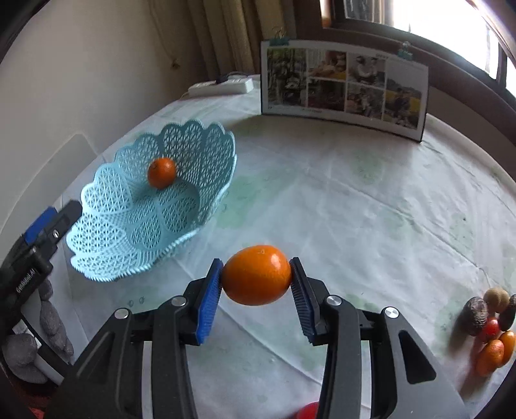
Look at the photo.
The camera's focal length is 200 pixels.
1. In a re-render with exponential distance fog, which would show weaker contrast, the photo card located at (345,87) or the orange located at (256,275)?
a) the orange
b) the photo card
b
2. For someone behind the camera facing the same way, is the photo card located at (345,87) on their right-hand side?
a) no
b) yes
b
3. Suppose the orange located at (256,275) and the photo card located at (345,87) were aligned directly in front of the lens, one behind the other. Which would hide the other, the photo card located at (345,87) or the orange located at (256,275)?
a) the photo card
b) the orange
b
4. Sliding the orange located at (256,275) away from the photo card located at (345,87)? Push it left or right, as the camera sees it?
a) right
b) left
b
